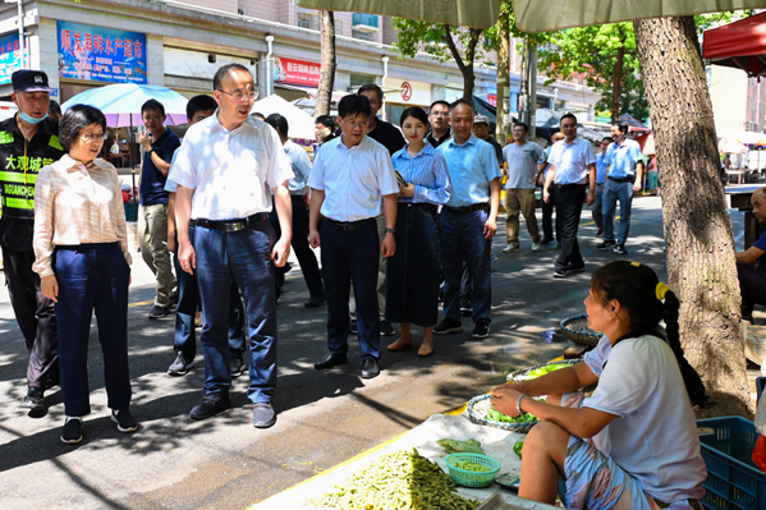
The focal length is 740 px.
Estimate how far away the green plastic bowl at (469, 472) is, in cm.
366.8
